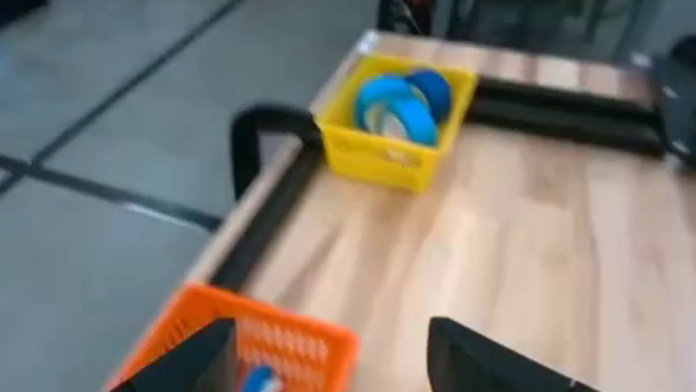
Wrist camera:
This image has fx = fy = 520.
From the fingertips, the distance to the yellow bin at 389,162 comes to 36cm.
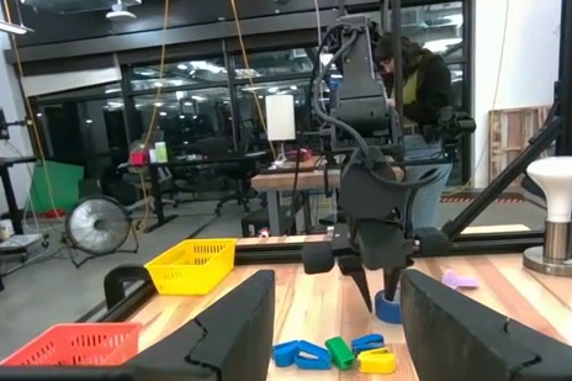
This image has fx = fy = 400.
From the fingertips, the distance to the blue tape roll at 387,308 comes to 44cm.
